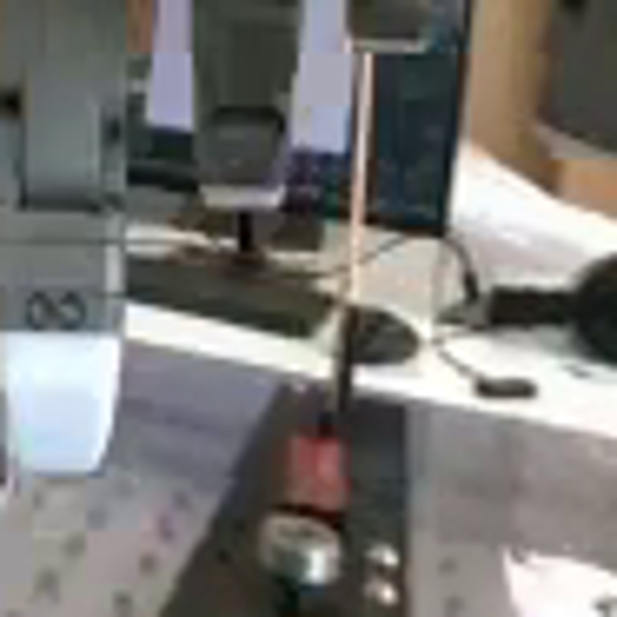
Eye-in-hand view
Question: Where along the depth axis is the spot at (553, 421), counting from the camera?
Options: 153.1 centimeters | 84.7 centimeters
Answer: 84.7 centimeters

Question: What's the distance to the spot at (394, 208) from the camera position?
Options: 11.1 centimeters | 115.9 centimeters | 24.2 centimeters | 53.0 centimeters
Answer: 115.9 centimeters

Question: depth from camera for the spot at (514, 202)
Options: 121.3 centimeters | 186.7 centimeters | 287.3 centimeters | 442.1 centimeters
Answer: 121.3 centimeters

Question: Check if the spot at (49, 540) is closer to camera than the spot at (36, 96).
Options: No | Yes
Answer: No

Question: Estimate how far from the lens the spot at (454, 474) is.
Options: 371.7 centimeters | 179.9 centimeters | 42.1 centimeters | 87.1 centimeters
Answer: 42.1 centimeters

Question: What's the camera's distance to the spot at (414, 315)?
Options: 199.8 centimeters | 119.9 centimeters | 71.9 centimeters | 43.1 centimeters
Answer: 119.9 centimeters

